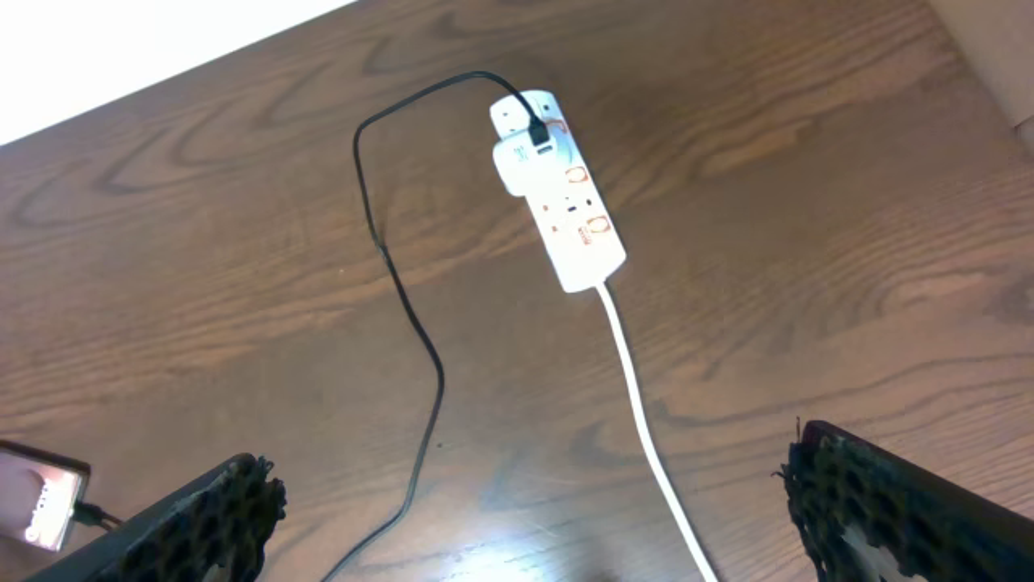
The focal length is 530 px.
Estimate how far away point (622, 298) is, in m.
0.493
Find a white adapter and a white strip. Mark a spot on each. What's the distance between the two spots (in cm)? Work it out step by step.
White adapter: pixel (543, 170), depth ≈ 47.3 cm
White strip: pixel (601, 288), depth ≈ 49.0 cm
Gap across the image ≈ 12.0 cm
Depth gap = 49.0 - 47.3 = 1.7 cm
Straight-line distance = √(gap across the image² + depth gap²) = √(12.0² + 1.7²) = 12.1 cm
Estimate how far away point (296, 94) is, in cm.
58.5
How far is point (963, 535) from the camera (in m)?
0.060
